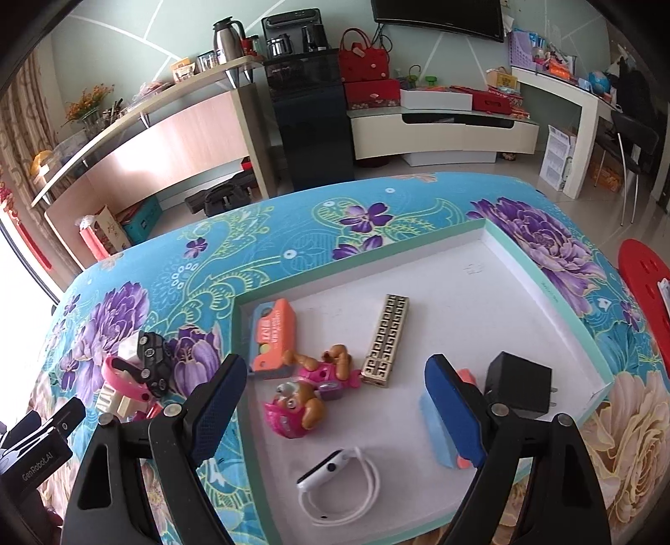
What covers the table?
A blue floral tablecloth
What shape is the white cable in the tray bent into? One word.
Loop
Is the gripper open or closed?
The gripper is open.
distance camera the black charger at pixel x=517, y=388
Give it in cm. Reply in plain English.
Estimated at 13.6 centimeters.
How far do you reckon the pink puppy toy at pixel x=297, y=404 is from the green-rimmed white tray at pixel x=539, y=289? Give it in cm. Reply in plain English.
About 24.6 centimeters apart.
